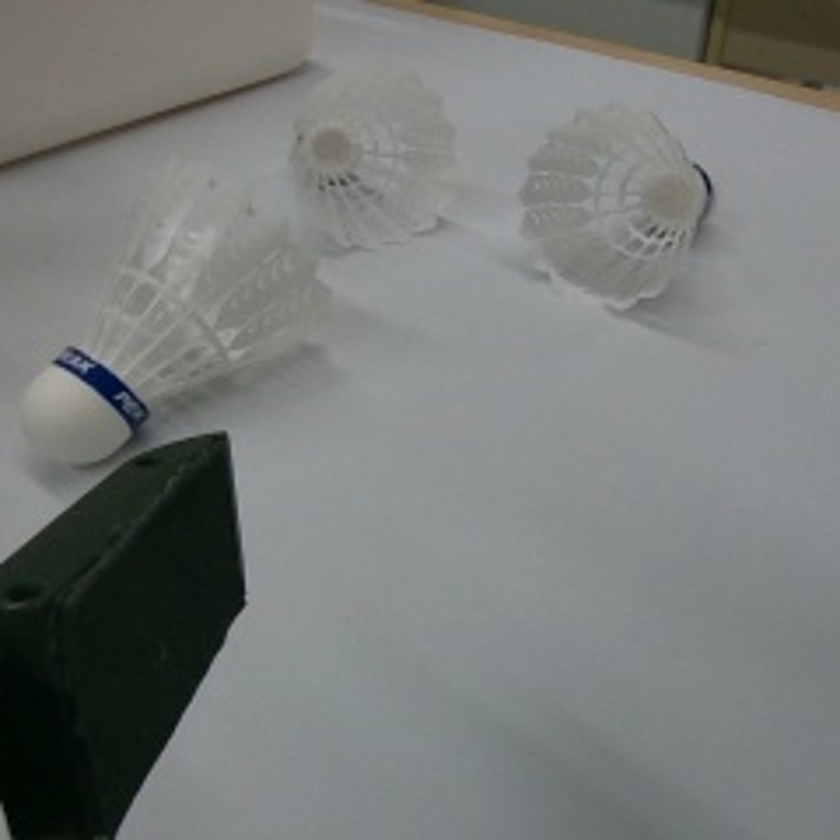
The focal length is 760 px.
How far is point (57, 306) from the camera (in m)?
0.250
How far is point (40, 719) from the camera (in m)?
0.061
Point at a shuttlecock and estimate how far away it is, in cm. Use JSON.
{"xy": [218, 302], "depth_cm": 19.6}
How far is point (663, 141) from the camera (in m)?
0.230
